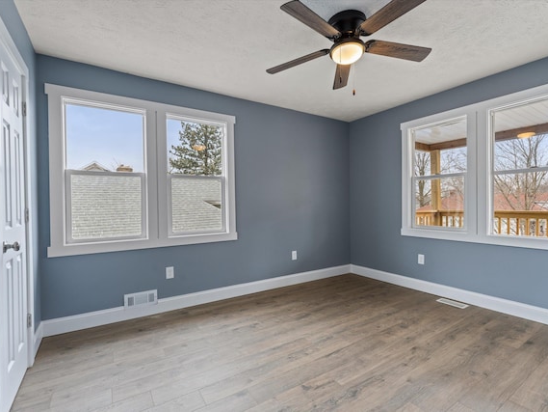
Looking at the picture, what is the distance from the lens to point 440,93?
359cm

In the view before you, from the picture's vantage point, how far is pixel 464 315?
2.98m

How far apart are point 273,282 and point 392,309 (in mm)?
1594

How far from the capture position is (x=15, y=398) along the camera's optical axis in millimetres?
1836

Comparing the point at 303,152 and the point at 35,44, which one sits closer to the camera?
the point at 35,44

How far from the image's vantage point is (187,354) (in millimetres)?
2345

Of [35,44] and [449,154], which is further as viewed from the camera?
[449,154]

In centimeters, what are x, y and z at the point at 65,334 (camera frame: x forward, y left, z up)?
(272, 194, -120)

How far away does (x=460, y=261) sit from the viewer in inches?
135

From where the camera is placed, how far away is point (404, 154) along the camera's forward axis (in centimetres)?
401

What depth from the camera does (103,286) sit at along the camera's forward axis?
2933 millimetres

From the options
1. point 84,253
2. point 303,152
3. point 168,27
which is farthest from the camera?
point 303,152

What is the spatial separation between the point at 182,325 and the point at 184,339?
0.30 meters

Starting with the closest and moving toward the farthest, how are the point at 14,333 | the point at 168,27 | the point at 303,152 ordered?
1. the point at 14,333
2. the point at 168,27
3. the point at 303,152

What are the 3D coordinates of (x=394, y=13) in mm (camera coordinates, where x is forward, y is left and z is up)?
(1759, -747, 1188)

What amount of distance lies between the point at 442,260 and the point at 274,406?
290cm

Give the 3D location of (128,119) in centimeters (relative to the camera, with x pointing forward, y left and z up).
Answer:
(312, 156, 94)

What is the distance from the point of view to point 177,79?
321cm

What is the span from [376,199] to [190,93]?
3.06 metres

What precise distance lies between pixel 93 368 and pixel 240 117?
9.92ft

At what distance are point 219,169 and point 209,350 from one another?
2.12 meters

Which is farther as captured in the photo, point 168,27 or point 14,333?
point 168,27

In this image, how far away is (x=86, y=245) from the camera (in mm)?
2835
